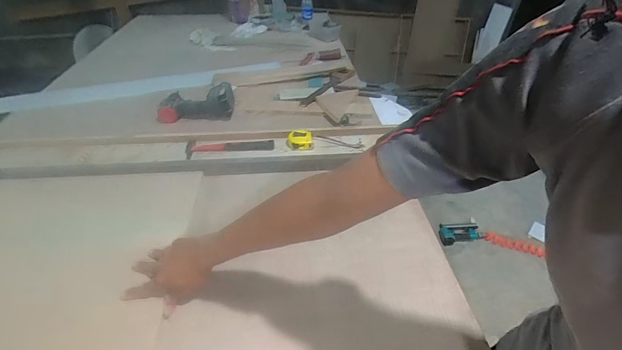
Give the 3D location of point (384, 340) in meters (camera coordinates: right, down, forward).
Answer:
(0.120, 0.271, 0.513)

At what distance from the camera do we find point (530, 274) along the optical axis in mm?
1554

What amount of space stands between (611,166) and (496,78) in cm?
8.5

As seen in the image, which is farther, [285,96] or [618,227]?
[285,96]

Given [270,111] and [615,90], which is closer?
[615,90]

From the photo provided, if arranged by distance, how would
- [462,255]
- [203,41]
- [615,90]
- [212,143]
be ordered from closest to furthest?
[615,90], [212,143], [462,255], [203,41]

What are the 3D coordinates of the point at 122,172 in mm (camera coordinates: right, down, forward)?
(-502, -7, 835)

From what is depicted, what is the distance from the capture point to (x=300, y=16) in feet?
6.554

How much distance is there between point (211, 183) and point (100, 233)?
0.889ft

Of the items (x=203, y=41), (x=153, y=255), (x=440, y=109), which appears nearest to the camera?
(x=440, y=109)

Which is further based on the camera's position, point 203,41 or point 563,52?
point 203,41

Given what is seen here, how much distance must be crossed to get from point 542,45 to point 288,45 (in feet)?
5.713

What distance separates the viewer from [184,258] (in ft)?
1.649

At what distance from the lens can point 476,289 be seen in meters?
1.553

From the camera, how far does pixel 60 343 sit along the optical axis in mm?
478

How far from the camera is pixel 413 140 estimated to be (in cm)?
28.4

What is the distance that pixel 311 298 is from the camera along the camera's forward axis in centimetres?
57.0

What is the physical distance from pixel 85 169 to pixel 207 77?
751mm

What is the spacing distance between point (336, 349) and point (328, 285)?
11.5 cm

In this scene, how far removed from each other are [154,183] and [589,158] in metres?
0.836

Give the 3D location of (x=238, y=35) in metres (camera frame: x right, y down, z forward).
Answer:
(-0.472, -0.910, 2.042)

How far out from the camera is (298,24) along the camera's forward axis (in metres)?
2.000

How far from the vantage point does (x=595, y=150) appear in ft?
0.610
